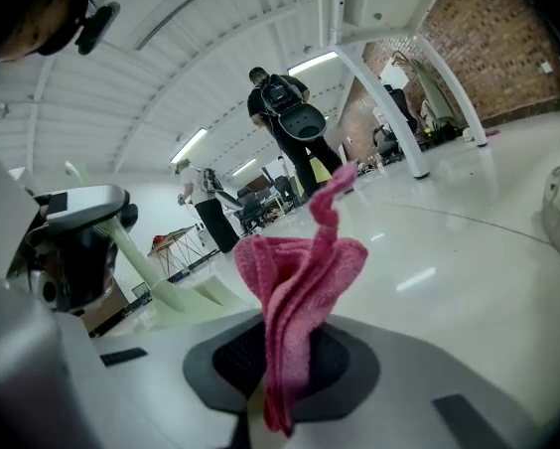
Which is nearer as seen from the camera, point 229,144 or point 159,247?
point 159,247

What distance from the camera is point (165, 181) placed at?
11.650ft

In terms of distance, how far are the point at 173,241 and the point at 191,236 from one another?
0.920 m

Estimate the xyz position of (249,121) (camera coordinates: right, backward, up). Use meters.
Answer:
(-0.882, -3.901, 2.995)

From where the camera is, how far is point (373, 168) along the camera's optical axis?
3.058 meters

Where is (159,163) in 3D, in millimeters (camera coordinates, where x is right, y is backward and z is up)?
(-3202, -3271, 1671)

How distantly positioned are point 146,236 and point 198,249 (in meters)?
1.337

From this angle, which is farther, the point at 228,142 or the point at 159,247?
the point at 228,142

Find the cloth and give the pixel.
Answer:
(299, 277)

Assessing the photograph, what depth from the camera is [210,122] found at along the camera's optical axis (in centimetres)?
315.4

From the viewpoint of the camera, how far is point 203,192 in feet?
6.421

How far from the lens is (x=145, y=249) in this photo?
93.28 inches

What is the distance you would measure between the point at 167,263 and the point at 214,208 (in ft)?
6.012

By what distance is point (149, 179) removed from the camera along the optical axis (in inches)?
121.15

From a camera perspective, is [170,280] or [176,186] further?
[176,186]

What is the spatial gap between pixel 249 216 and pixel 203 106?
2.626m

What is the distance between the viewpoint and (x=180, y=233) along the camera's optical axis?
8.163 feet

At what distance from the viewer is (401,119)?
1.362 ft
